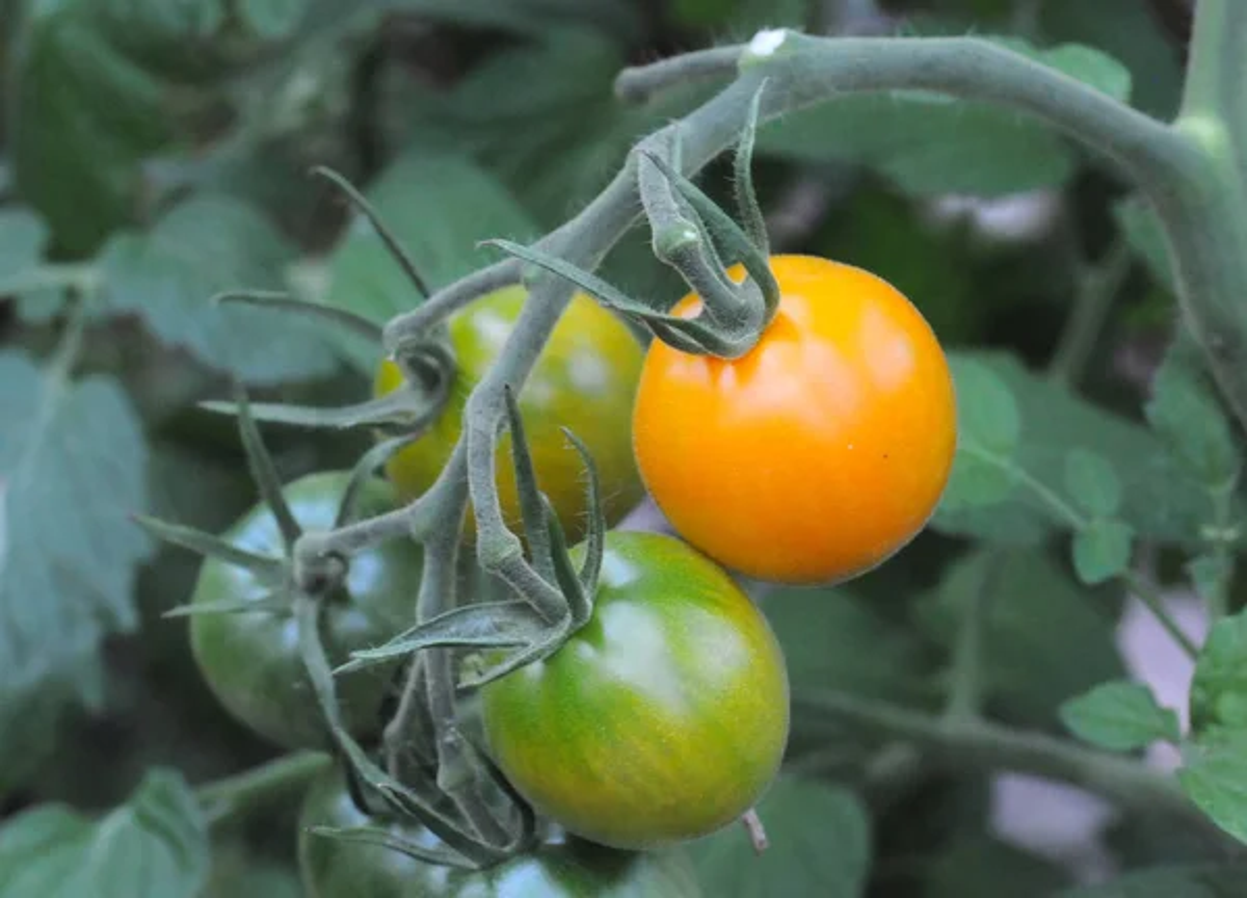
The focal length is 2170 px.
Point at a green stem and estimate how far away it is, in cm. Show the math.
Location: (1011, 751)
Endpoints: (794, 697), (1210, 826)
Size in pixels = √((1210 − 794)² + (826 − 697)²) = 436 px
True size ≈ 6.8 cm
Depth = focal length × true size ÷ size in pixels = 2170 × 6.8 ÷ 436 = 33.8 cm
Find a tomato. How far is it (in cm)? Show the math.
Location: (805, 431)
Endpoints: (672, 522), (934, 335)
Size in pixels = √((934 − 672)² + (522 − 335)²) = 322 px
True size ≈ 3.3 cm
Depth = focal length × true size ÷ size in pixels = 2170 × 3.3 ÷ 322 = 22.2 cm
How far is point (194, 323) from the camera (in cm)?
38.4
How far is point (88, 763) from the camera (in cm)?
45.7
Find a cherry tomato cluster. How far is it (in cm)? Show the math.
Location: (659, 599)
Endpoints: (304, 842), (927, 331)
Size in pixels = √((927 − 304)² + (842 − 331)²) = 806 px
True size ≈ 8.3 cm
Depth = focal length × true size ÷ size in pixels = 2170 × 8.3 ÷ 806 = 22.3 cm
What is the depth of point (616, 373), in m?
0.256
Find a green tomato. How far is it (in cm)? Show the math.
Location: (647, 703)
Endpoints: (560, 824), (734, 583)
Size in pixels = √((734 − 560)² + (824 − 583)²) = 297 px
True size ≈ 3.1 cm
Depth = focal length × true size ÷ size in pixels = 2170 × 3.1 ÷ 297 = 22.6 cm
